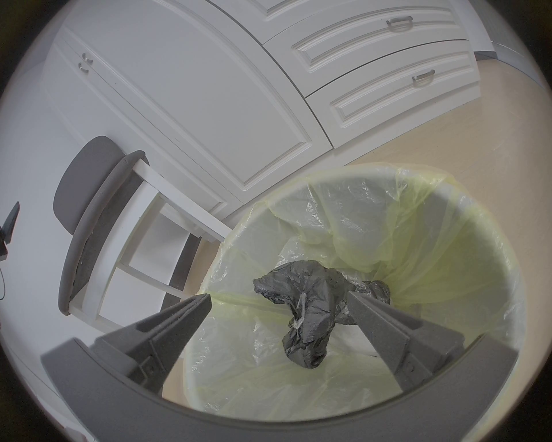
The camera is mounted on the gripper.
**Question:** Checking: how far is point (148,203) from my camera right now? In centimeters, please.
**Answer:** I'd say 22.6 centimeters.

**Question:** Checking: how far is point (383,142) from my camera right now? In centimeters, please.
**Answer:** I'd say 40.8 centimeters.

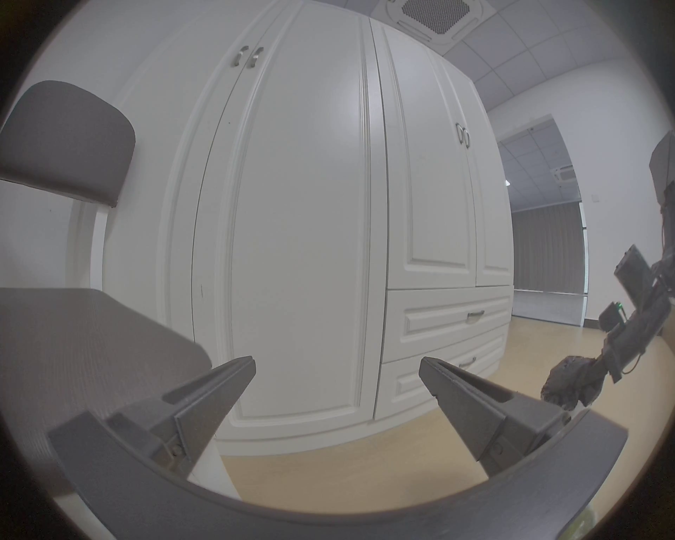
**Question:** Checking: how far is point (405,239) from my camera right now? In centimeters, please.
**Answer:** I'd say 42.9 centimeters.

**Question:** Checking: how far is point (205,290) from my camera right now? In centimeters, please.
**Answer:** I'd say 28.6 centimeters.

